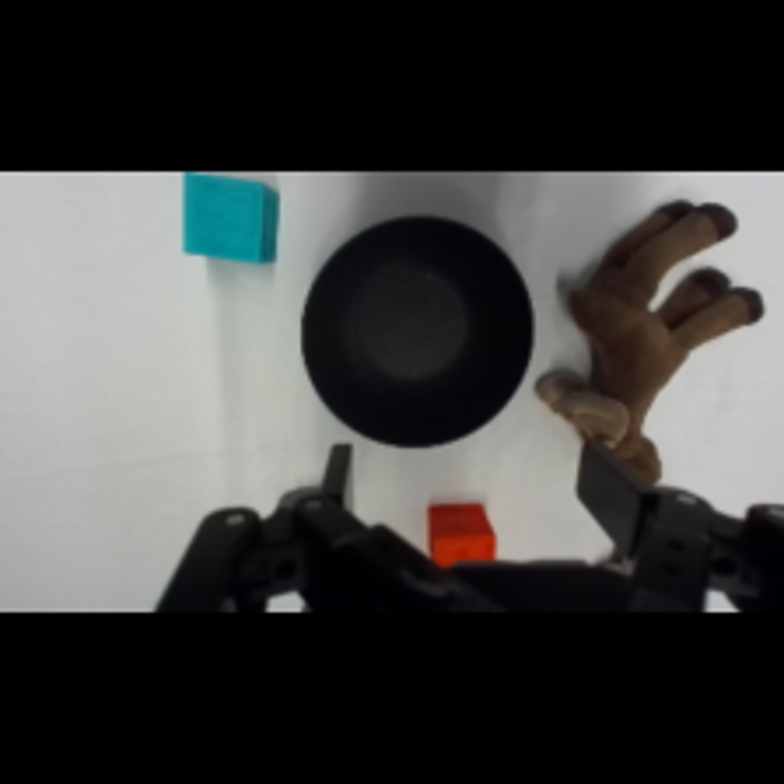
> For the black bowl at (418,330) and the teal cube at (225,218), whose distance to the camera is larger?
black bowl
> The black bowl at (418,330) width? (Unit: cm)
17.6
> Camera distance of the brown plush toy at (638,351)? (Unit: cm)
33.8
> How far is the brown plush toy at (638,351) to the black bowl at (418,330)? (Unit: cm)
18.1
